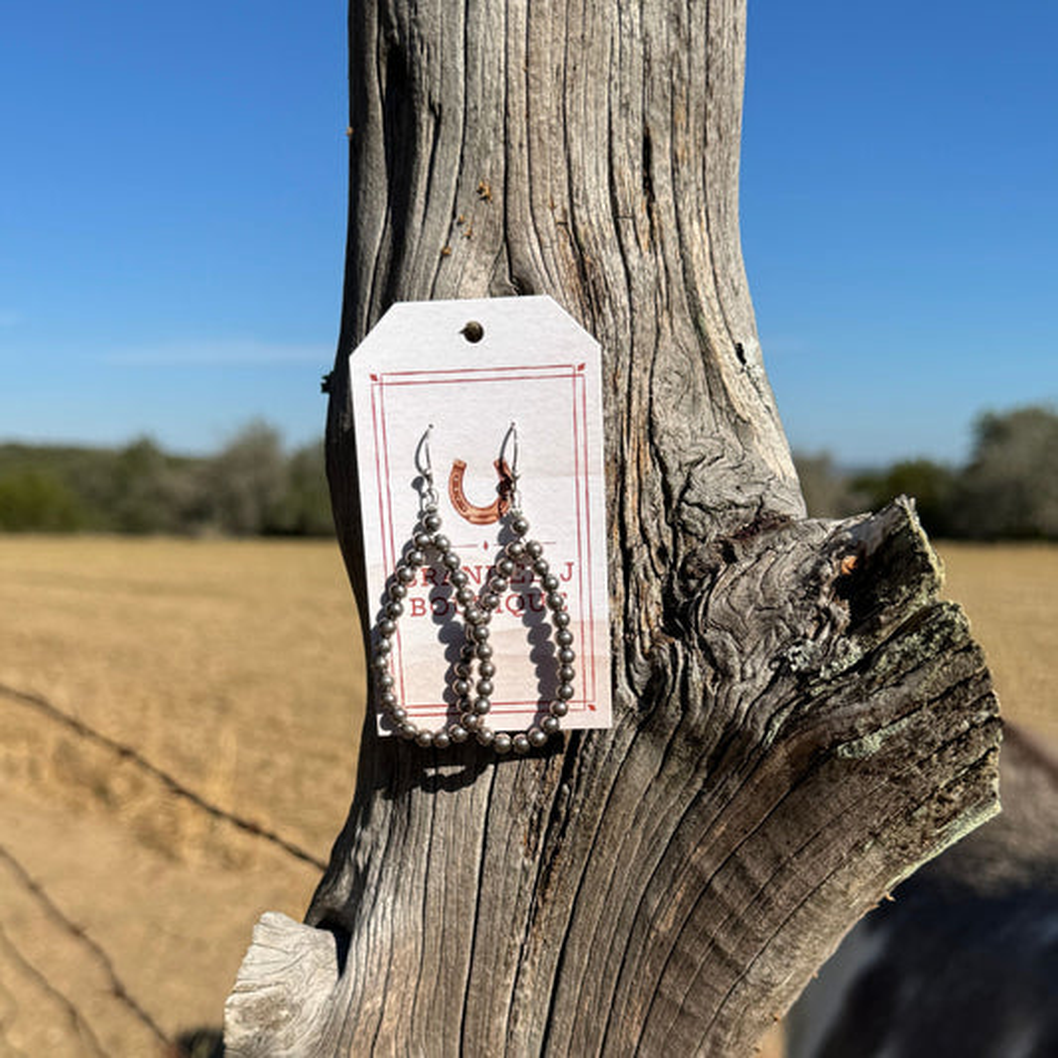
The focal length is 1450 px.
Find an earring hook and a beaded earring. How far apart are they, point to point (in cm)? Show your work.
Earring hook: at (425, 467), depth ~ 30.0 cm
Beaded earring: at (485, 614), depth ~ 30.1 cm
Difference in the image plane ~ 3.3 cm
Depth difference = 30.1 - 30.0 = 0.1 cm
Total distance = sqrt(difference in the image plane**2 + depth difference**2) = sqrt(3.3**2 + 0.1**2) = 3.3 cm
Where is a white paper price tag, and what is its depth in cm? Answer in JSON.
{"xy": [465, 473], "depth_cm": 30.1}
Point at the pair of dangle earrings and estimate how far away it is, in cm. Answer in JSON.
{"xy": [475, 618], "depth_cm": 30.0}
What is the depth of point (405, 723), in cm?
30.3
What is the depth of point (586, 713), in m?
0.30
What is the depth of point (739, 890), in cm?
29.5
